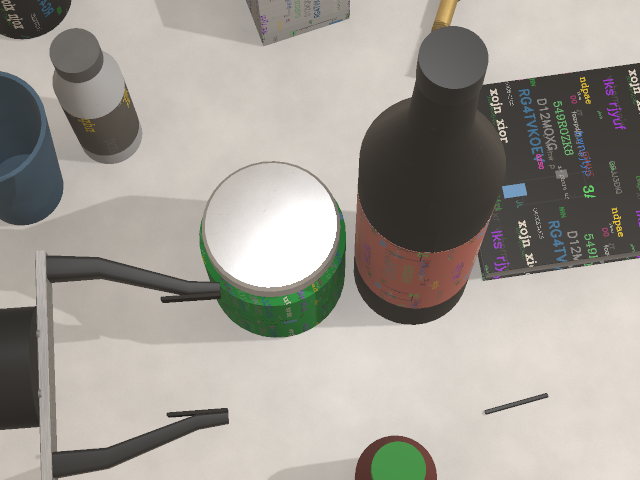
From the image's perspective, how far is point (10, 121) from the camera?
0.781 m

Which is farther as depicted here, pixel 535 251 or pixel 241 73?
pixel 241 73

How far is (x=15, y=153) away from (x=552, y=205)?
36.4cm

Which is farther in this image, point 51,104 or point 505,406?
point 51,104

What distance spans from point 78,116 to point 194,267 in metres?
0.126

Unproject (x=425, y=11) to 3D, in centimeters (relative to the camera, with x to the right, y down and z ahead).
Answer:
(7.6, -16.4, 85.8)

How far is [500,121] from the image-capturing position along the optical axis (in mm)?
810

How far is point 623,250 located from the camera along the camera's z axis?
0.779m

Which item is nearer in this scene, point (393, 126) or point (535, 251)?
point (393, 126)

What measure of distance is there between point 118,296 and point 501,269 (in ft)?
0.827

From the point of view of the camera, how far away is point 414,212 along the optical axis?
59.9 centimetres

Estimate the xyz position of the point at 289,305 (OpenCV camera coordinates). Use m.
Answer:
(-0.018, 0.039, 0.707)

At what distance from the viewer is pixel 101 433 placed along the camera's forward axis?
2.499ft

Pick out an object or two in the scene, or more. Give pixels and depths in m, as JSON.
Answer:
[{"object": "bottle", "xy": [428, 185], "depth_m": 0.583}]

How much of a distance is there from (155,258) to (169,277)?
0.108 meters

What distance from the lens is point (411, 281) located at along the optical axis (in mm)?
692

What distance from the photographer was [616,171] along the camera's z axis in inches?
31.37

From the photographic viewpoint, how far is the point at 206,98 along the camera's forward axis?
0.837m
